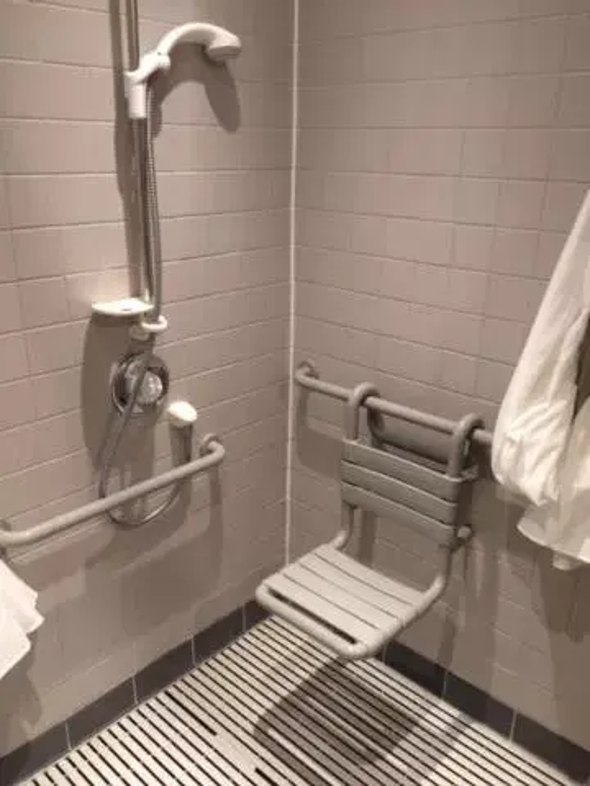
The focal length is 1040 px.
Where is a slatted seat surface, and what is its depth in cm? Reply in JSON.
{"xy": [341, 600], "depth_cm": 227.3}
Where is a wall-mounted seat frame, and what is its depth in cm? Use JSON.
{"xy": [384, 495], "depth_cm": 236.3}
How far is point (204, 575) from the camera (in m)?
2.589
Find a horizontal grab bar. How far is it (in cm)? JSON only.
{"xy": [384, 405], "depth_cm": 233.2}
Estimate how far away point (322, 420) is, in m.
2.575
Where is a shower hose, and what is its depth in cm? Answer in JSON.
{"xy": [151, 318], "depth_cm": 216.6}
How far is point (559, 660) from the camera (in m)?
2.276
